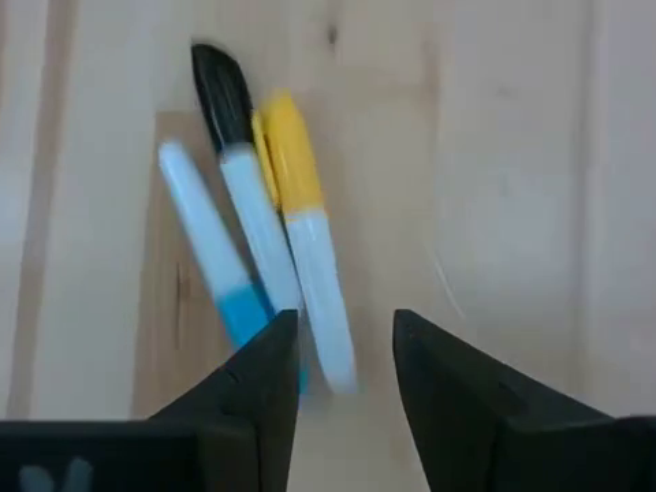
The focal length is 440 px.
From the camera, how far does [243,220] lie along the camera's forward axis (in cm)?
12.9

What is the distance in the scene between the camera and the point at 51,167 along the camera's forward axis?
144 millimetres

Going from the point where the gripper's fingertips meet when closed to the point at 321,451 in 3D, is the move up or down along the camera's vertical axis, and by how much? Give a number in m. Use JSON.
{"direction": "down", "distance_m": 0.043}

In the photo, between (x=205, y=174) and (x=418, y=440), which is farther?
(x=205, y=174)

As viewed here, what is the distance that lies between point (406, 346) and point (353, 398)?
0.048 metres

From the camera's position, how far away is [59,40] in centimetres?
14.6

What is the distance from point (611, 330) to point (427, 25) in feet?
0.344

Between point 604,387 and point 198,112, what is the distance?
14.6 centimetres

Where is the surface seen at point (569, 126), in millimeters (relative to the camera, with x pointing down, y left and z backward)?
(-35, -70, -133)

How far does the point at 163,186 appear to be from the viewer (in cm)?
14.1

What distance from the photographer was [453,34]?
0.137m

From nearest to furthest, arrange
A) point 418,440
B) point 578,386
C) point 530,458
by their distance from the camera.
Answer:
point 530,458 → point 418,440 → point 578,386

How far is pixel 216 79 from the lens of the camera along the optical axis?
0.132 m

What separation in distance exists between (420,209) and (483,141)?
2.7 centimetres

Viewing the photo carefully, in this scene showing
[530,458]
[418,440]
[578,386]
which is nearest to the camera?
[530,458]

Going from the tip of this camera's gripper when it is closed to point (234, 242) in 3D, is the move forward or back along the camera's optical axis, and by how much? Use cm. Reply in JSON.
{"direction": "forward", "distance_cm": 2.8}

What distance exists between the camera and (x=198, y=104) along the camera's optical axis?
0.142 m

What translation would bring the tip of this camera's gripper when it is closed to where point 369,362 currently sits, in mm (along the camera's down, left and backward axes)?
(16, -8, -24)

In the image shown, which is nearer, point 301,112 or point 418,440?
point 418,440

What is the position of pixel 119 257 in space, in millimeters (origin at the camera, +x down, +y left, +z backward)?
(4, 68, -140)

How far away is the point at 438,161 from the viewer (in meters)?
0.135

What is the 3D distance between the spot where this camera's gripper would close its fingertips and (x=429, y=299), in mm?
35

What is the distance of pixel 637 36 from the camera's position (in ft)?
0.437

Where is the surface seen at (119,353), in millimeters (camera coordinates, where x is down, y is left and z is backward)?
(35, 67, -139)

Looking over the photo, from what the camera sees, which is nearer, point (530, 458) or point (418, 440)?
point (530, 458)

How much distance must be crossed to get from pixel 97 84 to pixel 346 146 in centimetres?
8.7
